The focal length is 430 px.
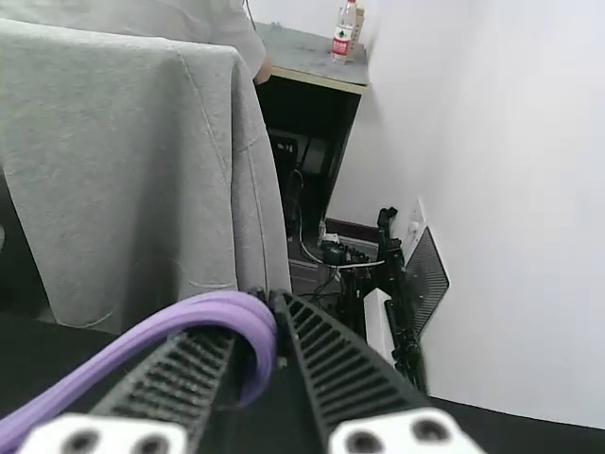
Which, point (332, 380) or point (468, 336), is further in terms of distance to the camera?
point (468, 336)

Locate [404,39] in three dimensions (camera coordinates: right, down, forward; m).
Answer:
(0.315, -0.629, 1.431)

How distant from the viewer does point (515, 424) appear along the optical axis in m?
0.416

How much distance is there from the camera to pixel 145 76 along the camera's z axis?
1.608 ft

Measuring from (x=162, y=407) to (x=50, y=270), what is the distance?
1.860 feet

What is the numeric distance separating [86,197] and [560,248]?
720 millimetres

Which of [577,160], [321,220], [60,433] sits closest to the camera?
[60,433]

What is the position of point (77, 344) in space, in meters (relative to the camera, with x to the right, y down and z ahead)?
(-0.209, 0.106, 0.386)

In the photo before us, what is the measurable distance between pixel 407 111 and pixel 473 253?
0.696m

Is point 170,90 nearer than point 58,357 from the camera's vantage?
No

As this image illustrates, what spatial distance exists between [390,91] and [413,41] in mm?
173

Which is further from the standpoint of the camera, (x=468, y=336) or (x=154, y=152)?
(x=468, y=336)

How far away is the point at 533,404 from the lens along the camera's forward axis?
0.698 metres

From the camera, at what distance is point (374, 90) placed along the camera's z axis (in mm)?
1525

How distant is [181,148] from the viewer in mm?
557

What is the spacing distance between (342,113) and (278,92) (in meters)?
0.245

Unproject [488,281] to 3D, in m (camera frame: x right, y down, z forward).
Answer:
(0.382, 0.116, 0.915)

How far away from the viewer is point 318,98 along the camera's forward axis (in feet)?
5.013

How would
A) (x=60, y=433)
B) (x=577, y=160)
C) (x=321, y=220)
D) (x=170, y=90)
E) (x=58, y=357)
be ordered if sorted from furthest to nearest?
(x=321, y=220) > (x=577, y=160) > (x=170, y=90) > (x=58, y=357) > (x=60, y=433)

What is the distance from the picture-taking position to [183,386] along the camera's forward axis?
0.090 metres

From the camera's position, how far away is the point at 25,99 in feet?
1.521

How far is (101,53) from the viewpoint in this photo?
1.545 feet

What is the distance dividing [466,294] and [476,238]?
132mm
